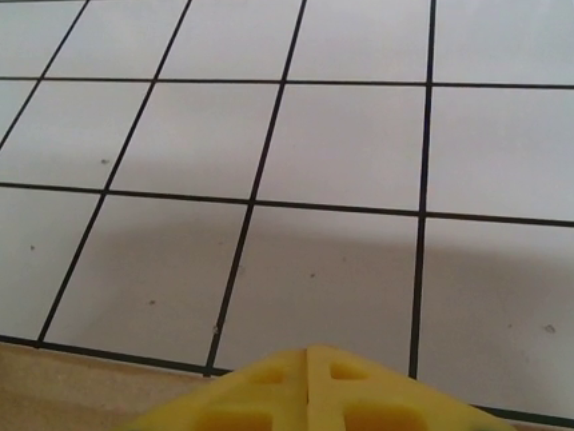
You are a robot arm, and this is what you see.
In this image, the depth of pixel (222, 31) is roughly 41 cm.
Out of pixel (219, 67) and pixel (260, 198), the one further from the camera is pixel (219, 67).
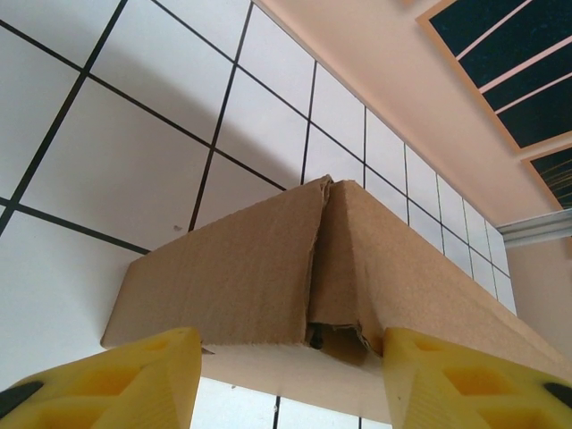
In this image, the depth of pixel (491, 315) is roughly 17 cm.
Out of pixel (86, 111) and pixel (288, 349), the one further from the camera is pixel (86, 111).
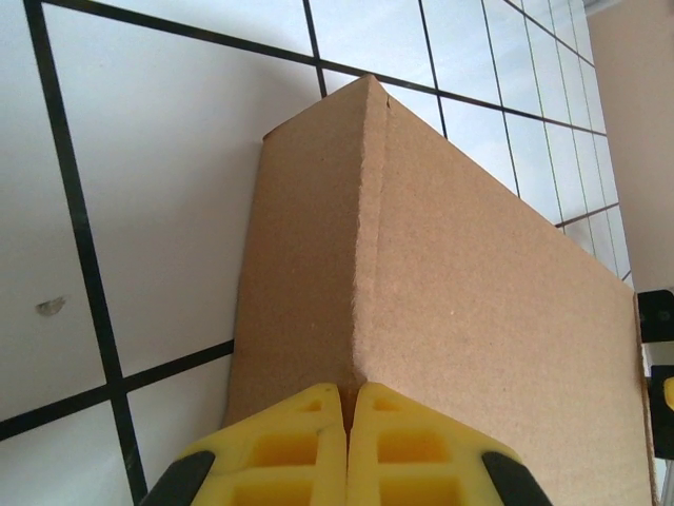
In this image, the depth of pixel (510, 255) is roughly 15 cm.
Out of pixel (329, 235) and pixel (598, 65), the one further from the camera is pixel (598, 65).
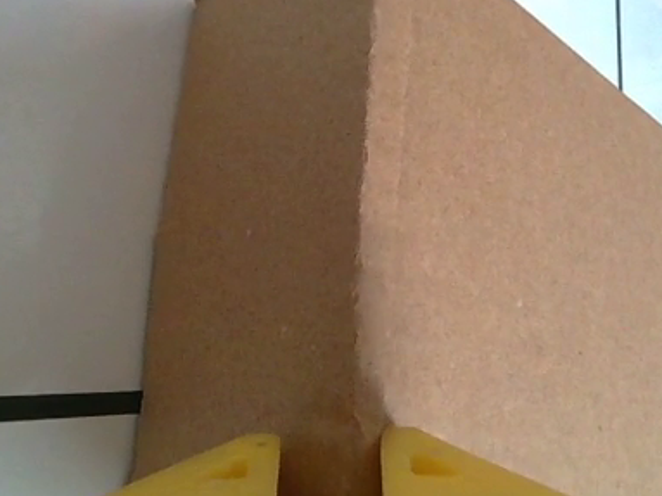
In this image, the depth of pixel (76, 464) is roughly 11 cm.
Out of pixel (479, 146) and pixel (341, 346), the one further from the camera is pixel (479, 146).
